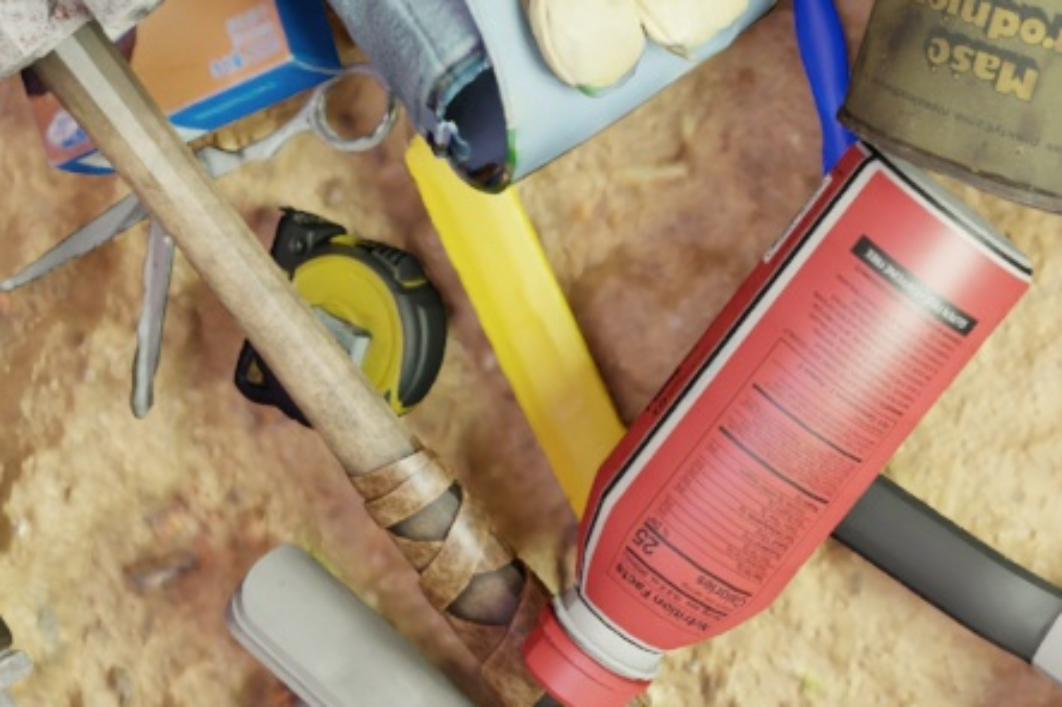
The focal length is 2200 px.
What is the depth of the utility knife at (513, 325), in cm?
65.5
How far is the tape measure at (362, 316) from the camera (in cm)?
67.1
